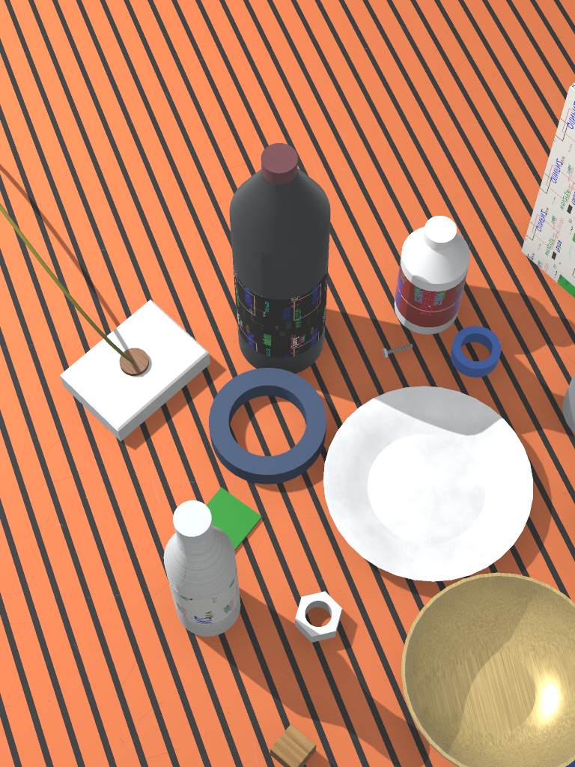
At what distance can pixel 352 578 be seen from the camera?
1262 millimetres

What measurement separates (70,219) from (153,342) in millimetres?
192

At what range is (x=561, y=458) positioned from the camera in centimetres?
131.5

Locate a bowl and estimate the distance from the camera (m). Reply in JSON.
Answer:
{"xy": [494, 672], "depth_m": 1.218}

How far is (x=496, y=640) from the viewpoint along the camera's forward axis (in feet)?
4.032

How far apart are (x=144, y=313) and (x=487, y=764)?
0.545 metres

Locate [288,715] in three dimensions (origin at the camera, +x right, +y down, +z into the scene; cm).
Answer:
(0.1, 29.8, 120.6)

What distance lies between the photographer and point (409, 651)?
3.865 ft

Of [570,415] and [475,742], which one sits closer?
[475,742]

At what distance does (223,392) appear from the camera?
4.333 ft

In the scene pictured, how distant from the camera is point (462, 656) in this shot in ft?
4.014

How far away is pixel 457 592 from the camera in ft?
3.934

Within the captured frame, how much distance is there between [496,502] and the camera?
128.6cm

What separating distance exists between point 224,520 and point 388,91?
0.541 metres

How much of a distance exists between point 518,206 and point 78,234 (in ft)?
1.547

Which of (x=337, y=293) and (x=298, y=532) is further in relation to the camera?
(x=337, y=293)

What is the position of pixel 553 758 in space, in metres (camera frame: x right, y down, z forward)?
(0.228, 0.322, 1.153)

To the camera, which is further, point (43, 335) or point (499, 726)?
point (43, 335)
